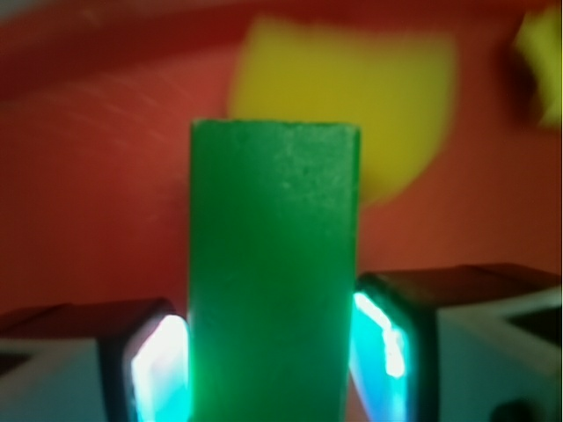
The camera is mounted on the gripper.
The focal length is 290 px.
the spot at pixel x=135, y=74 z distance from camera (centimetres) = 10.0
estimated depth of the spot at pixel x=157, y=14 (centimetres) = 9.5
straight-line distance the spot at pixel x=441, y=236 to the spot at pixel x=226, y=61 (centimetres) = 11.0
